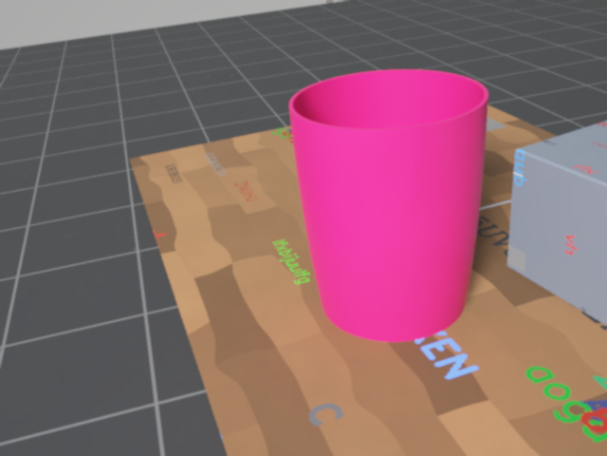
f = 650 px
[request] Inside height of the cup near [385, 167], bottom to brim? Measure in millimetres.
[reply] Approximately 84 mm
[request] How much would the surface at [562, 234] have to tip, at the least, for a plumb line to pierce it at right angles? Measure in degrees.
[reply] Approximately 90°
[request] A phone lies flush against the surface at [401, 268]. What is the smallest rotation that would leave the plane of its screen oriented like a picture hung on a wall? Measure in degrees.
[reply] Approximately 4°
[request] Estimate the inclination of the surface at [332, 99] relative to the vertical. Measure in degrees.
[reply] Approximately 0°
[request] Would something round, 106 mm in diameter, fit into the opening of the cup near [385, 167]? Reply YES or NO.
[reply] NO
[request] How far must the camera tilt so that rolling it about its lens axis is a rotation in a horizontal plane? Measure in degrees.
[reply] Approximately 62°
